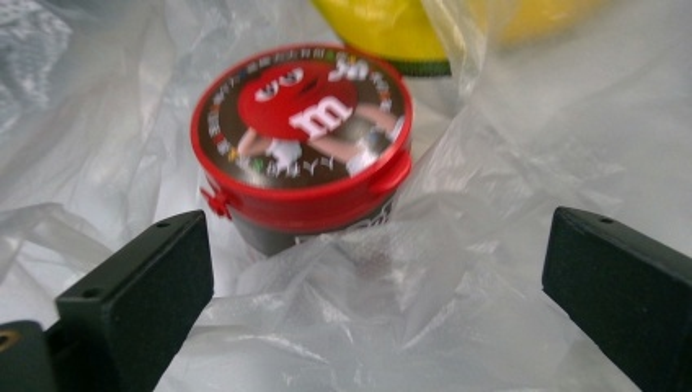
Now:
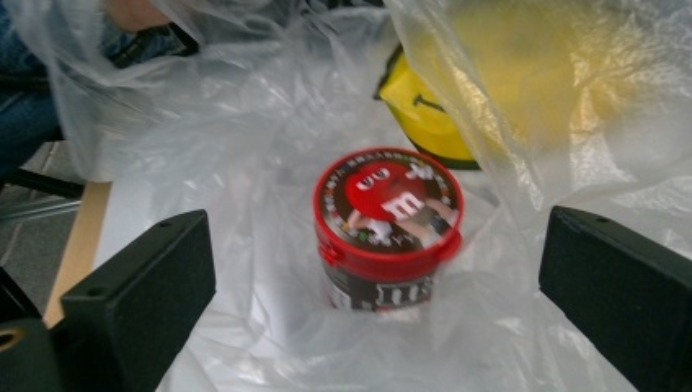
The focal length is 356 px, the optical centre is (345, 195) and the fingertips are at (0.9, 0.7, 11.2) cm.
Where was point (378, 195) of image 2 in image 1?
[284, 105]
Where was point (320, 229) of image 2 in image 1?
[200, 164]
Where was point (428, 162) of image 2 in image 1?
[363, 57]
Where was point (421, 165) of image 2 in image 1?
[352, 62]
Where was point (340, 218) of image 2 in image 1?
[226, 143]
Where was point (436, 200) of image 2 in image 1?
[372, 105]
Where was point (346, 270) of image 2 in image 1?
[245, 219]
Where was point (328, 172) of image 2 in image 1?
[219, 82]
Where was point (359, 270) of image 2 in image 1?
[262, 218]
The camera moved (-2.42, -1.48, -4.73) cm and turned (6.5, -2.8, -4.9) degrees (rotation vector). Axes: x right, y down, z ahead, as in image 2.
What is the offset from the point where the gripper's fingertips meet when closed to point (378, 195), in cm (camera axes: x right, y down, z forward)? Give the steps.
Match in image 1: (284, 105)
Lens distortion: small
Corrected for the turn = (284, 105) rotated by (-6.5, 2.8, 4.9) degrees = (309, 143)
Shift in x = 309 - 378 = -69 px
Pixels from centre = 309 - 345 = -36 px
Depth = (focal length · move right - pixels from centre · move ahead) / shift = (356 · (-2.42) - (-36) · (-4.73)) / (-69) = (-861.52 - 170.28) / (-69) = -1031.8 / (-69) = 15.0 cm
Right of the camera = (x - centre x) · depth / focal length = (378 - 345) · 15.0 / 356 = 1.4 cm
Down from the camera = (y - centre y) · depth / focal length = (195 - 195) · 15.0 / 356 = 0.0 cm
Offset = (right, down, depth) - fingertips = (1.4, 0.0, 15.0) - (0.9, 0.7, 11.2) = (0.5, -0.7, 3.8) cm
Would the fingertips close on that exact spot? no
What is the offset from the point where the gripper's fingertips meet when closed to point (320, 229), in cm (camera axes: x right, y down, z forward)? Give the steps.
Match in image 1: (200, 164)
Lens distortion: small
Corrected for the turn = (200, 164) rotated by (-6.5, 2.8, 4.9) degrees = (222, 193)
Shift in x = 222 - 320 = -98 px
Pixels from centre = 222 - 345 = -123 px
Depth = (focal length · move right - pixels from centre · move ahead) / shift = (356 · (-2.42) - (-123) · (-4.73)) / (-98) = (-861.52 - 581.79) / (-98) = -1443.31 / (-98) = 14.7 cm
Right of the camera = (x - centre x) · depth / focal length = (320 - 345) · 14.7 / 356 = -1.0 cm
Down from the camera = (y - centre y) · depth / focal length = (229 - 195) · 14.7 / 356 = 1.4 cm
Offset = (right, down, depth) - fingertips = (-1.0, 1.4, 14.7) - (0.9, 0.7, 11.2) = (-1.9, 0.7, 3.5) cm
Would the fingertips close on that exact spot? no
